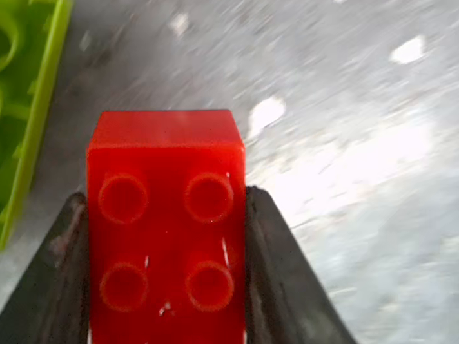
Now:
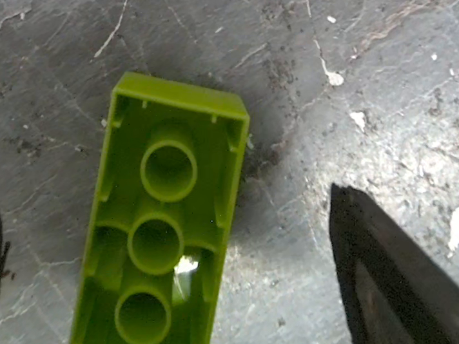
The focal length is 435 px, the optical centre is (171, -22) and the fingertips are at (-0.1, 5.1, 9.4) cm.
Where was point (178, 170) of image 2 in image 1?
out of view
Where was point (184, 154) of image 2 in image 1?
[5, 32]
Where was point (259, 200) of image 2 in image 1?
[91, 92]
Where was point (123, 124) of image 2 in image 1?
out of view
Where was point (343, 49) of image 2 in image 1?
out of view
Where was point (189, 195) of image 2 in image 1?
[7, 67]
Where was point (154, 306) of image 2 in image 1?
out of view
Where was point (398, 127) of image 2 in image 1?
[212, 33]
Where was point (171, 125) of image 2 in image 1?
out of view
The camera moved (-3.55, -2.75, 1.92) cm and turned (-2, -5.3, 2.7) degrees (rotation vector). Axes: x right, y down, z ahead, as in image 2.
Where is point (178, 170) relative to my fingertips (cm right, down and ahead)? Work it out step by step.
Match in image 1: out of view, so can't triangulate
Depth ≈ 10.3 cm
Right of the camera ≈ 0.2 cm
Down from the camera ≈ 4.3 cm
Offset = (right, down, depth) − fingertips = (0.2, 4.3, 10.3) − (-0.1, 5.1, 9.4) = (0.3, -0.8, 0.9) cm
Between the fingers? maybe
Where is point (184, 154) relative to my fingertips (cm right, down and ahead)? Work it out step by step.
Match in image 1: (5, 32)
Lens distortion: small
Without the rotation = (5, 32) rotated by (2, 5.3, -2.7) degrees = (52, 22)
Disparity in x = 52 − 184 = -132 px
Pixels from centre = 52 − 171 = -119 px
Depth = (focal length × move right − pixels from centre × move ahead) ÷ disparity = (435 × (-3.55) − (-119) × 1.92) ÷ (-132) = (-1544.25 − (-228.48)) ÷ (-132) = -1315.77 ÷ (-132) = 10.0 cm
Right of the camera ≈ 0.3 cm
Down from the camera ≈ 3.8 cm
Offset = (right, down, depth) − fingertips = (0.3, 3.8, 10.0) − (-0.1, 5.1, 9.4) = (0.4, -1.3, 0.6) cm
Between the fingers? maybe
